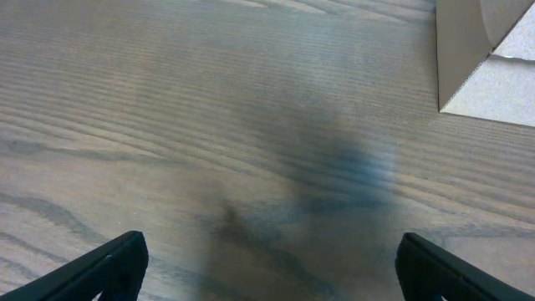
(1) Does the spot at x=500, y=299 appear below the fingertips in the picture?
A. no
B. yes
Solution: B
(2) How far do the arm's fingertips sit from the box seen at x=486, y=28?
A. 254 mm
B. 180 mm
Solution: B
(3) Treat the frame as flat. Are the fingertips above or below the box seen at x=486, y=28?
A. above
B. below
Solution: B
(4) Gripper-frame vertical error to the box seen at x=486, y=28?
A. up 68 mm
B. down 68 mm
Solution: A
